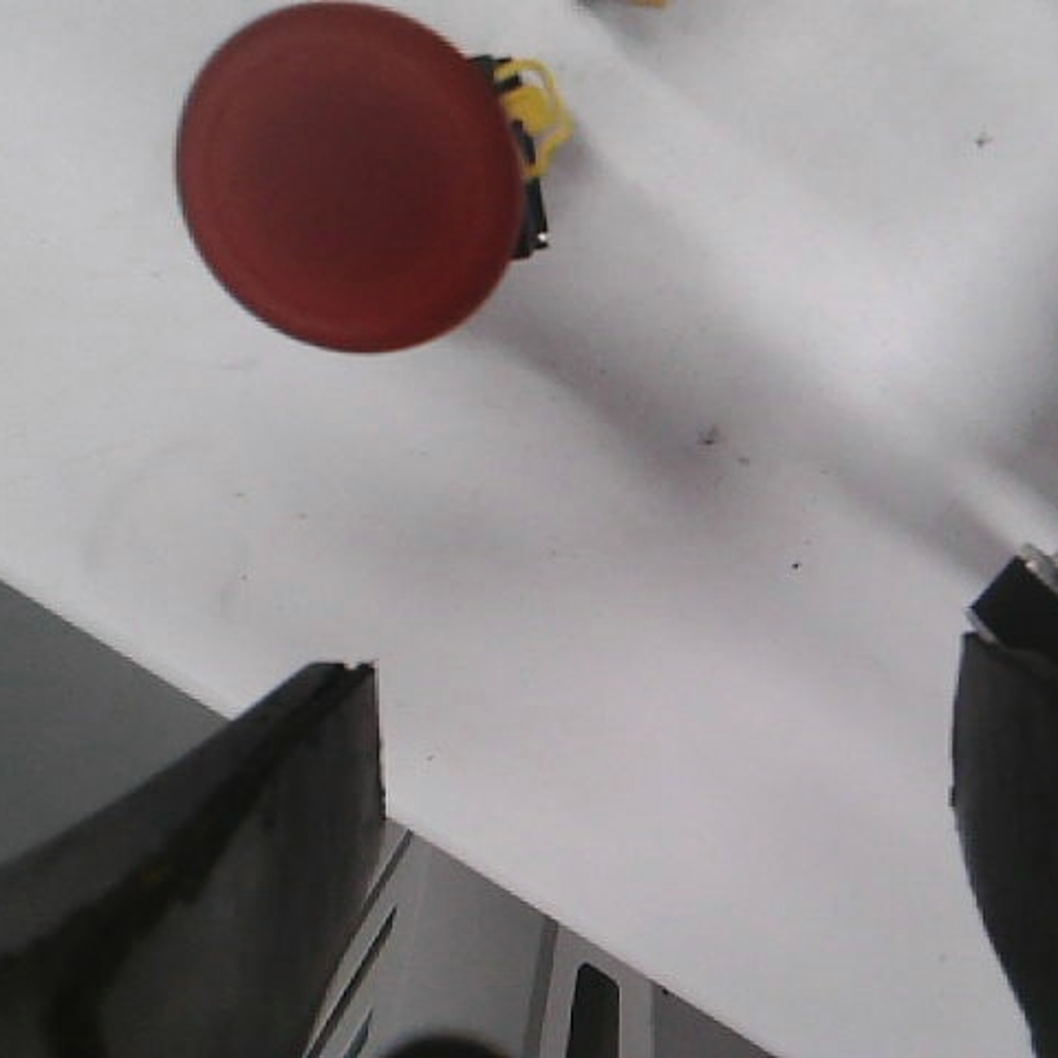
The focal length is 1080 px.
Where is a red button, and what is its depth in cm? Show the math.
Position in the image: (349, 170)
Edges: (183, 121), (519, 233)
Apparent span = √((519 − 183)² + (233 − 121)²) = 354 px
Physical span ≈ 3.8 cm
Depth = focal length × physical span / apparent span = 1080 × 3.8 / 354 = 11.6 cm
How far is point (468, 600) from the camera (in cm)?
21.7
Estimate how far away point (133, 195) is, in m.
0.190
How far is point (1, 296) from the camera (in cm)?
19.4
